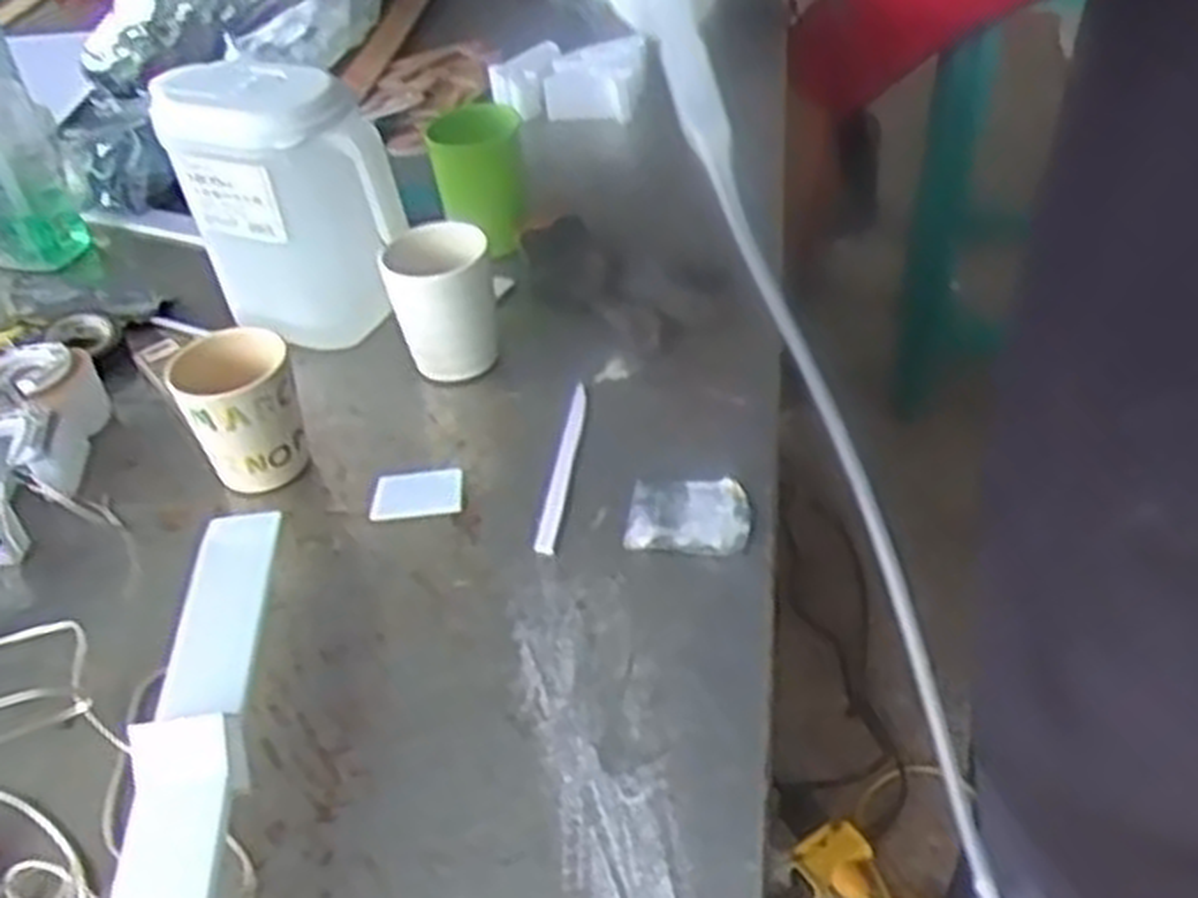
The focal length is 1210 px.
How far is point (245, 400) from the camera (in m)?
0.73
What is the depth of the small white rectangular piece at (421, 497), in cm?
75.1
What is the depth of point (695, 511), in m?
0.69
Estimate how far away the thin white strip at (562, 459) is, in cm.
74.7
